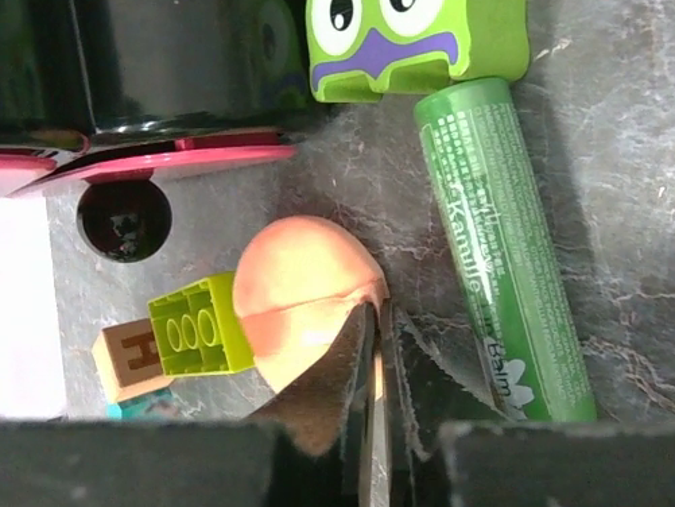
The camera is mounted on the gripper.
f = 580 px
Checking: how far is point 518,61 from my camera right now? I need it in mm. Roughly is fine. approx. 106mm
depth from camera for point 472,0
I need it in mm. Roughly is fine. approx. 98mm
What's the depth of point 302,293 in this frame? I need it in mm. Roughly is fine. approx. 165mm
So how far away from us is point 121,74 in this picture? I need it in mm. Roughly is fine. approx. 117mm
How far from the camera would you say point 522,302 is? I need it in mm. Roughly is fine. approx. 101mm
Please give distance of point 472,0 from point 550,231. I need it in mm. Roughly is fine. approx. 45mm
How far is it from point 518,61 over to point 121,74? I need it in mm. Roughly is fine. approx. 77mm
